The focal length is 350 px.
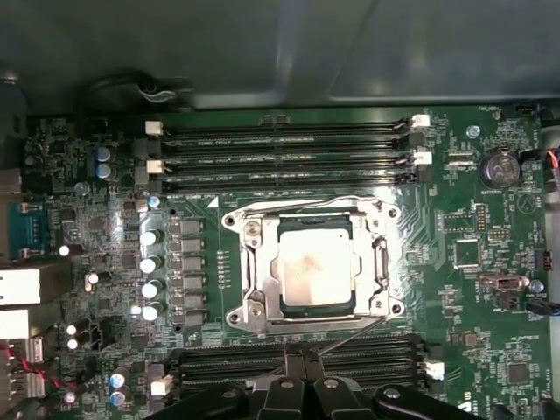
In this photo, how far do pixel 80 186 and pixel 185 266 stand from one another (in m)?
0.075

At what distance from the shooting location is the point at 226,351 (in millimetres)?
194

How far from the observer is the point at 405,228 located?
203mm

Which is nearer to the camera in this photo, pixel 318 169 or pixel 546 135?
pixel 318 169

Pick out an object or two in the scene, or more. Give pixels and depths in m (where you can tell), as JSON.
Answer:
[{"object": "thin wire lever", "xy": [342, 341]}, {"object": "cpu cover", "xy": [383, 262], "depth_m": 0.197}]

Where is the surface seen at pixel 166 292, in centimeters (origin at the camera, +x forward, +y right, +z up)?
(19.5, -6.4, -4.5)

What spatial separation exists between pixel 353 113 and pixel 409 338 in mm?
134

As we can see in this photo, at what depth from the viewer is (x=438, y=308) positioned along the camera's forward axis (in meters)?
0.204

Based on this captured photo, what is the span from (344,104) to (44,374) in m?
0.207

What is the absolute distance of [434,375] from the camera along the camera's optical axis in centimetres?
18.5

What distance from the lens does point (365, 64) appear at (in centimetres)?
15.3

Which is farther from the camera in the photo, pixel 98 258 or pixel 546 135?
pixel 546 135

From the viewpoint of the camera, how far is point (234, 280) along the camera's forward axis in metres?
0.197

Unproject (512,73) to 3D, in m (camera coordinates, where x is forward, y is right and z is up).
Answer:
(0.168, 0.114, 0.069)

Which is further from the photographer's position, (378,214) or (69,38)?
(378,214)

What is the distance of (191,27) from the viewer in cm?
12.3

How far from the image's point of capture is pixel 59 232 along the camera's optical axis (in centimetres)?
19.2

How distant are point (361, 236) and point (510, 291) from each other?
0.318 ft
